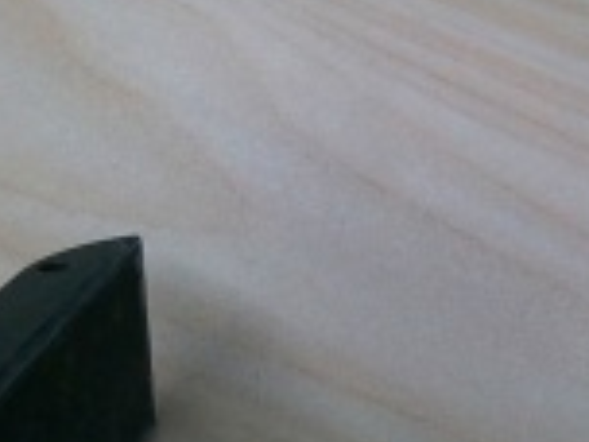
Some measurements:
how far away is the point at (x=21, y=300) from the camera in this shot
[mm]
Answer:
75 mm
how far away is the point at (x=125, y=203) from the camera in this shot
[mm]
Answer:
119 mm
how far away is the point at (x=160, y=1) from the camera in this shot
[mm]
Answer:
137 mm
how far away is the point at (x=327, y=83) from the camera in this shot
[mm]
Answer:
126 mm
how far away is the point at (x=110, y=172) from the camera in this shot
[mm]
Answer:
122 mm
